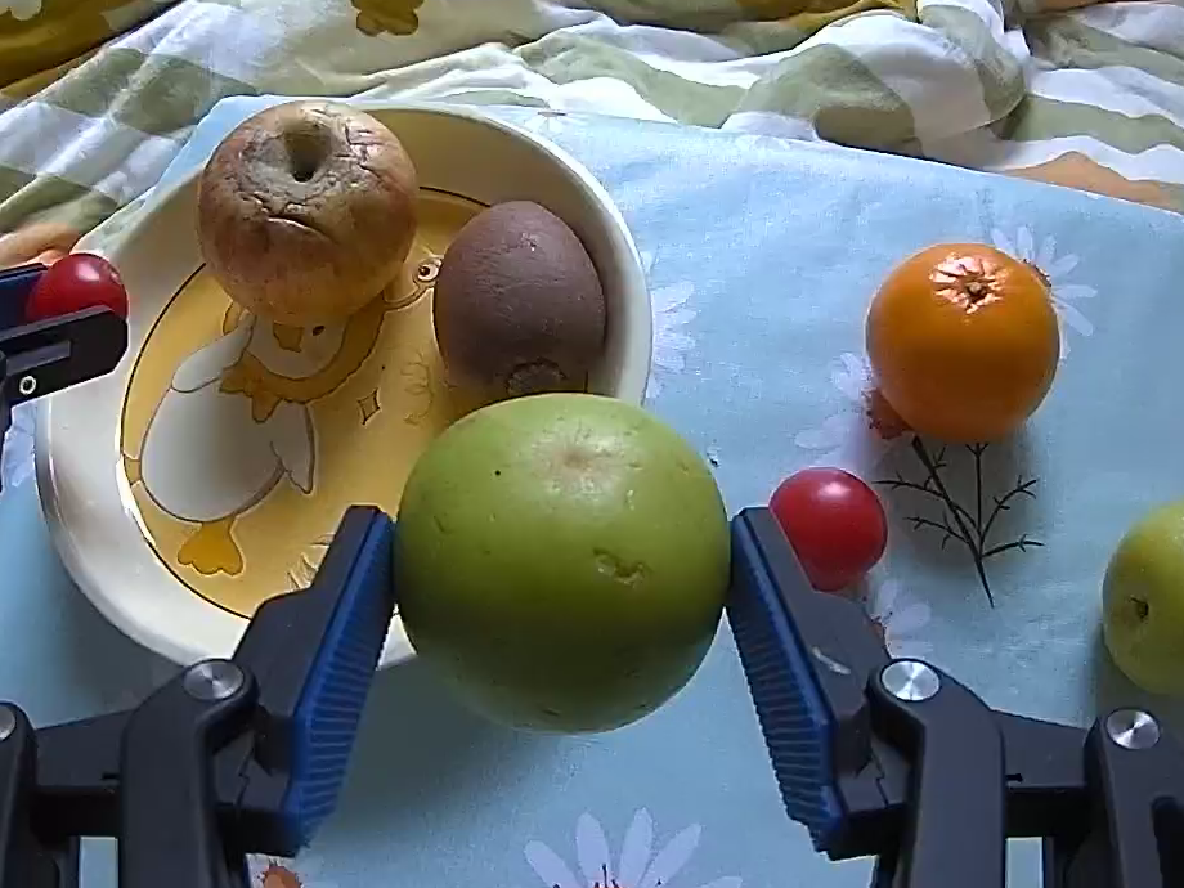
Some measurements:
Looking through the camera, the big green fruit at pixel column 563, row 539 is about 0.098 metres away.
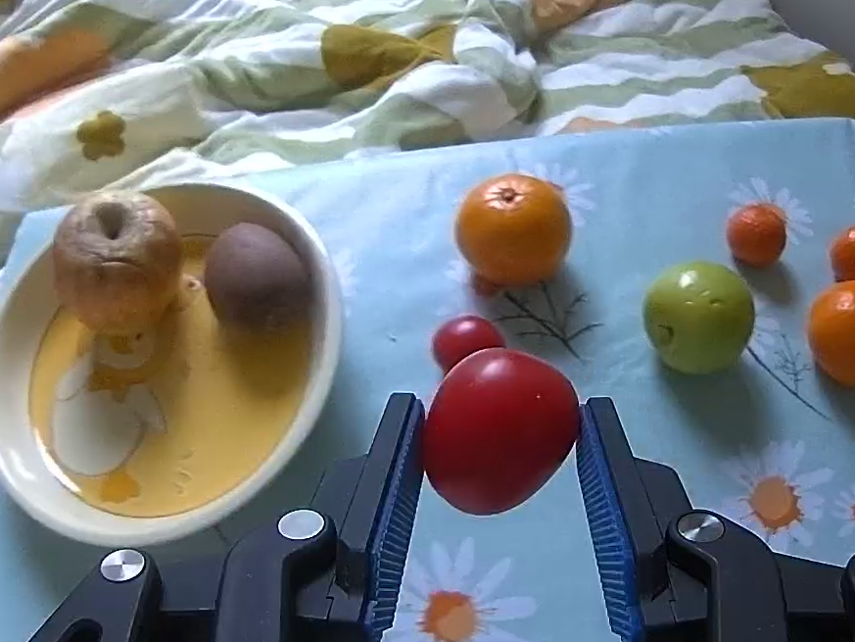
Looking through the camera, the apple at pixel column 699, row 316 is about 0.257 metres away.
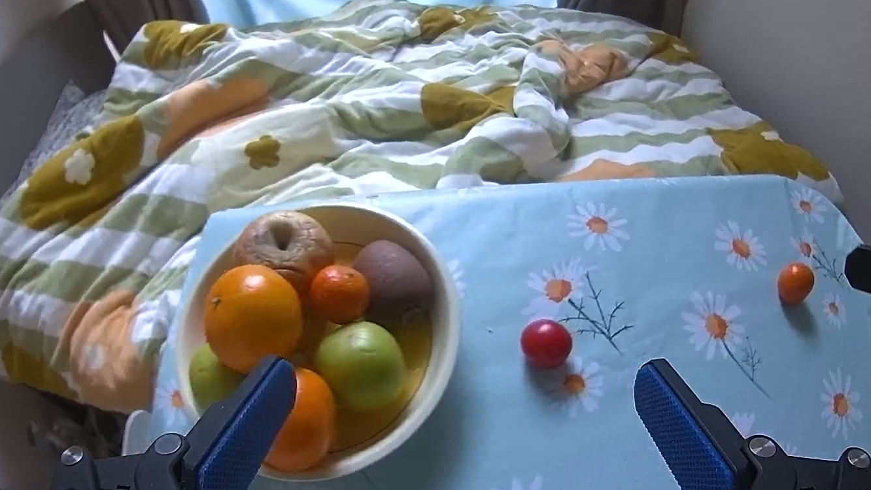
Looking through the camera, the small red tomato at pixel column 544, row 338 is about 0.243 metres away.
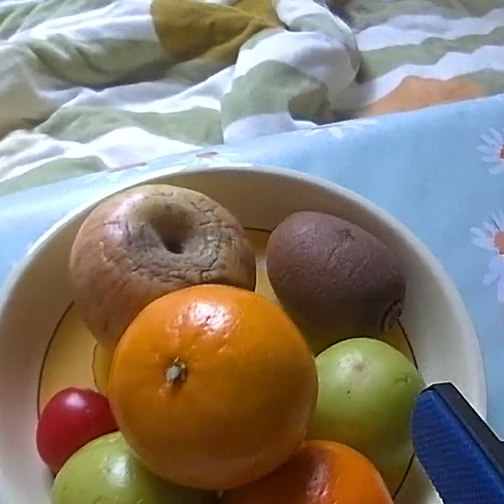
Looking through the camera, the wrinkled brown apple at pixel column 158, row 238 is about 0.190 metres away.
